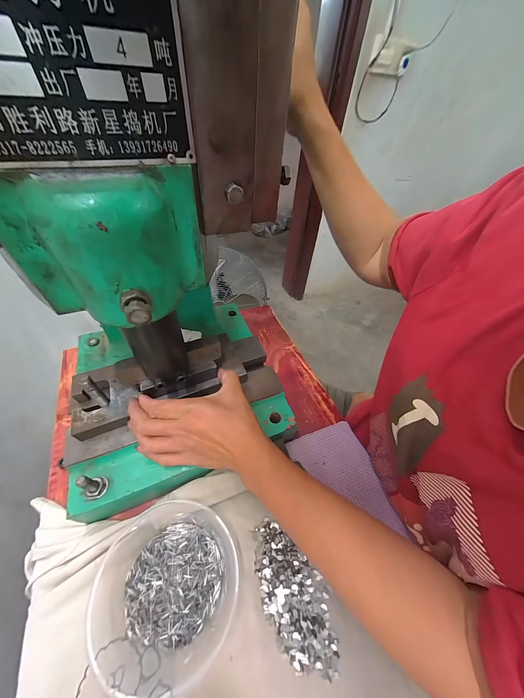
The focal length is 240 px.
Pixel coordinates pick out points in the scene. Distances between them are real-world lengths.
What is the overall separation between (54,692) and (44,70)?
41.7cm

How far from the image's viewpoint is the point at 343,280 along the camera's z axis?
5.768 feet

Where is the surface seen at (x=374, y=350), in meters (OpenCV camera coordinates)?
(0.656, 0.007, 1.387)

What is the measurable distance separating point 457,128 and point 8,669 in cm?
223.3

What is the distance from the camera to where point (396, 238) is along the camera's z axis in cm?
31.1

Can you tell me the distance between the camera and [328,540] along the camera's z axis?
0.604 feet

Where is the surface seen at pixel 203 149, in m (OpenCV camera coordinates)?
(-0.035, -0.119, 0.141)

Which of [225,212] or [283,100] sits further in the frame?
[225,212]

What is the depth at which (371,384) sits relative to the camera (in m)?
1.234

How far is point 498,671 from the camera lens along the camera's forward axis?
12.8 centimetres

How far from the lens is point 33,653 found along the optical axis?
20.5 centimetres

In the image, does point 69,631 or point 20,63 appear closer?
point 20,63

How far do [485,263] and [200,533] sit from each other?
14.75 inches

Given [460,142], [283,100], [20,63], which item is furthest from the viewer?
[460,142]

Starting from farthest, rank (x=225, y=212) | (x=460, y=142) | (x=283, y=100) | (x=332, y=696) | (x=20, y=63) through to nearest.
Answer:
(x=460, y=142), (x=332, y=696), (x=225, y=212), (x=283, y=100), (x=20, y=63)

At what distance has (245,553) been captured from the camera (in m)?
0.251

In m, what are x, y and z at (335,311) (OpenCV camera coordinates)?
(0.527, -0.269, 1.691)

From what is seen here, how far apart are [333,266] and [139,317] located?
1712mm

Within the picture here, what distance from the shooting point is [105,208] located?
116 mm

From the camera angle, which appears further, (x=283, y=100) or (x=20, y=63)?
(x=283, y=100)

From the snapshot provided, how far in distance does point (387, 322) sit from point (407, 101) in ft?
3.665

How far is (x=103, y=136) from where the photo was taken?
0.116 metres

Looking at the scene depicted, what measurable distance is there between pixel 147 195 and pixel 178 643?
347 millimetres
